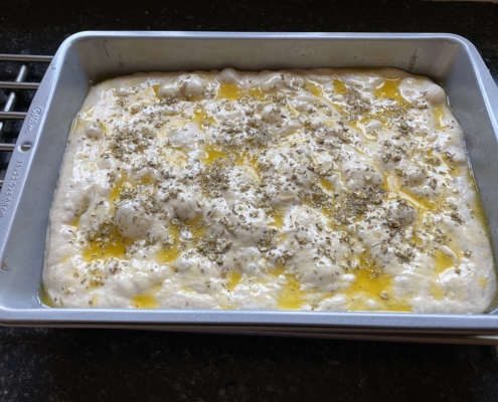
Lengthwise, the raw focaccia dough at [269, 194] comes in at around 31 cm.
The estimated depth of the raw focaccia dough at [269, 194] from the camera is 47 cm.
